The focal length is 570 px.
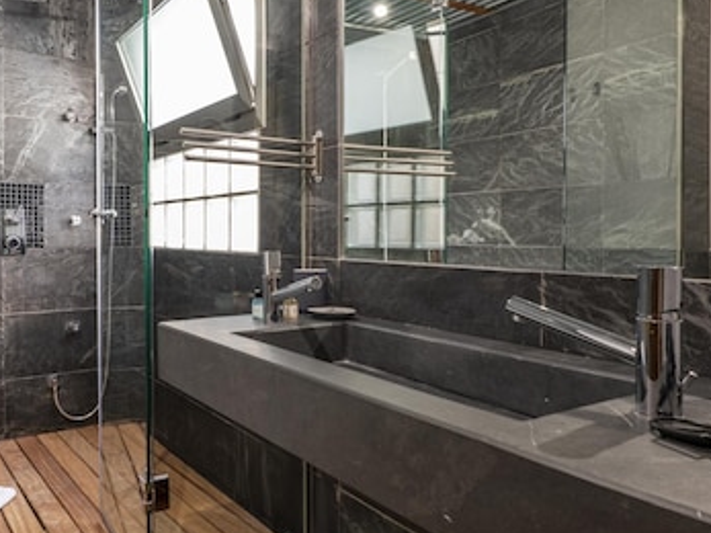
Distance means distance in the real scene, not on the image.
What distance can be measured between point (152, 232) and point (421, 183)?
81 centimetres

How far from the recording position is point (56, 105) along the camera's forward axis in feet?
10.0

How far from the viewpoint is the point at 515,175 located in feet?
4.88

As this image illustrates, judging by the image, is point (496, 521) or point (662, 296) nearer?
point (496, 521)

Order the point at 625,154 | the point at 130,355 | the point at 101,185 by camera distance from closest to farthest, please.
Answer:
the point at 625,154, the point at 130,355, the point at 101,185

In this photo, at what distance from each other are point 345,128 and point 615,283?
3.24ft

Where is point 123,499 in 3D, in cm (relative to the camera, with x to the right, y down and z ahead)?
(-82, 82, 192)

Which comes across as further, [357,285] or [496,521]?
[357,285]

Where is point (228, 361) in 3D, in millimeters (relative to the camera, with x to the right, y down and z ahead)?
(-278, 204, 1198)

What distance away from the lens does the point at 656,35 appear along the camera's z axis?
1.21 m

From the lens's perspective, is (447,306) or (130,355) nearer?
(447,306)

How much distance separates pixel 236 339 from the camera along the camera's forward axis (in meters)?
1.30

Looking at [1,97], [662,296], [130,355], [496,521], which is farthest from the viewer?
[1,97]

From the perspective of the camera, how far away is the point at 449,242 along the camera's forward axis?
161 centimetres

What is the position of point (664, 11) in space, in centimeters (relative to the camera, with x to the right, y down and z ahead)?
(57, -49, 119)

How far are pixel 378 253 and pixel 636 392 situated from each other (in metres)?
0.97

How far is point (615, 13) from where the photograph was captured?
130 cm

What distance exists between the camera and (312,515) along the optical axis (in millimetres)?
1937

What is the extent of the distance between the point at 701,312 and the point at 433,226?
69cm

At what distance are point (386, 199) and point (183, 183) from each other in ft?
2.30

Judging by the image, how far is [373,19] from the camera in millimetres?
1808

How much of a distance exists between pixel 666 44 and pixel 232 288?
132 cm

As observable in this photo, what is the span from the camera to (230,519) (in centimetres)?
193
